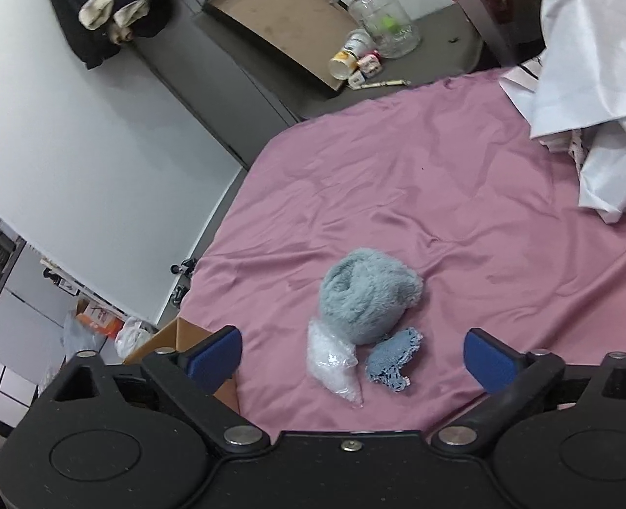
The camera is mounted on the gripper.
Is the spot at <392, 151> in excess of 11 inches from the lens? Answer: yes
Can you tell how far the spot at <171, 222> is from the camera? Give it in inches. Answer: 61.6
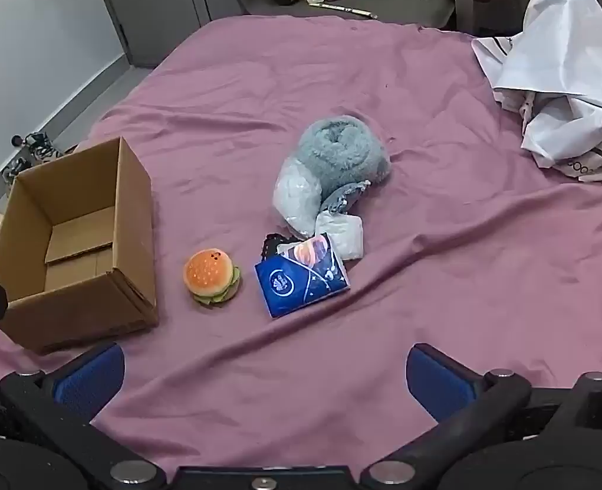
Is the spot at <191, 9> in excess of 99 inches from the lens? Answer: no
Can you tell how far the spot at <193, 249> is from the camera? Give it in inches. Answer: 17.9
